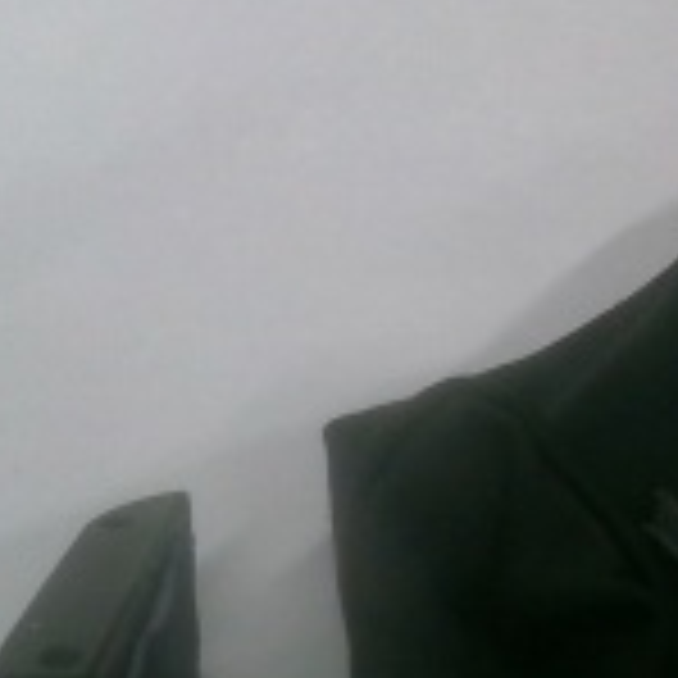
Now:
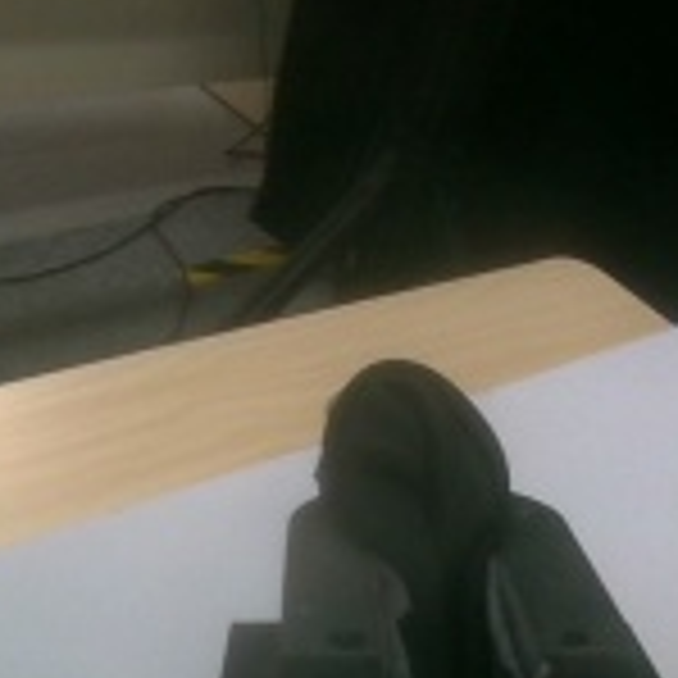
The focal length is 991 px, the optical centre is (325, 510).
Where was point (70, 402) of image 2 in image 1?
out of view
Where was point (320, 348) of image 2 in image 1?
out of view
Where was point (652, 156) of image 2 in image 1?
out of view
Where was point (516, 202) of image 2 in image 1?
out of view
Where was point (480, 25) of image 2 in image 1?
out of view
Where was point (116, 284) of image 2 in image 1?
out of view
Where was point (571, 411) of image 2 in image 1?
out of view
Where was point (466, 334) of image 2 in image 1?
out of view
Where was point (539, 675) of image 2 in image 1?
on the gripper
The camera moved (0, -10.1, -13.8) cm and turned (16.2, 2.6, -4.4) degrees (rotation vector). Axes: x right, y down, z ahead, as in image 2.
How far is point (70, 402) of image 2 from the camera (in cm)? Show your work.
In image 1: out of view, so can't triangulate
Depth: about 43.0 cm
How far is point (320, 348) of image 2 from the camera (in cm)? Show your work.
In image 1: out of view, so can't triangulate
Depth: about 50.2 cm
